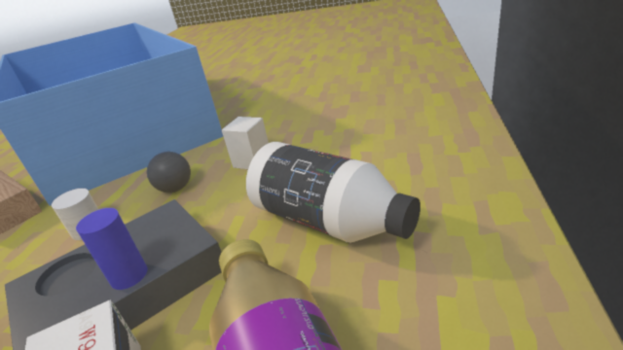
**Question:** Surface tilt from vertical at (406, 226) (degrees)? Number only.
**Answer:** 1

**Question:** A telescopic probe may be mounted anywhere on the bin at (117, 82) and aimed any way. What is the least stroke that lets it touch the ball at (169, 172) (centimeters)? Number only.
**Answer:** 5.7

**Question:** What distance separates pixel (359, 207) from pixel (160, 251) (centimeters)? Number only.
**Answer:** 14.9

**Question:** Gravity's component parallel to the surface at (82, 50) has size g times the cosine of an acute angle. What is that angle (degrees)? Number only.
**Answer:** 0

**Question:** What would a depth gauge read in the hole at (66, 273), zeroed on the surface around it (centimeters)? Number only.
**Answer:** 0.6

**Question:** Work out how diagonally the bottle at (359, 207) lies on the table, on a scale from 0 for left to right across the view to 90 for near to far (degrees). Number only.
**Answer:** 37

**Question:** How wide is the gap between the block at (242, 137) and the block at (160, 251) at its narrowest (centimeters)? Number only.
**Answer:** 9.4

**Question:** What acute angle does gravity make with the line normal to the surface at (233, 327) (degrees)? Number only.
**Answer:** 31

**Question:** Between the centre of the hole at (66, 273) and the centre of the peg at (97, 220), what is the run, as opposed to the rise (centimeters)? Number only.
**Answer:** 5.2

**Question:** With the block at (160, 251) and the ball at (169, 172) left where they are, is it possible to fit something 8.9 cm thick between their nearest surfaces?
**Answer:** no

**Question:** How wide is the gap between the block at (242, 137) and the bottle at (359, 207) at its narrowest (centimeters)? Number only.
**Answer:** 6.1

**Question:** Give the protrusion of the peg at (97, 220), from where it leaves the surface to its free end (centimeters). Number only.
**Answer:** 5.0

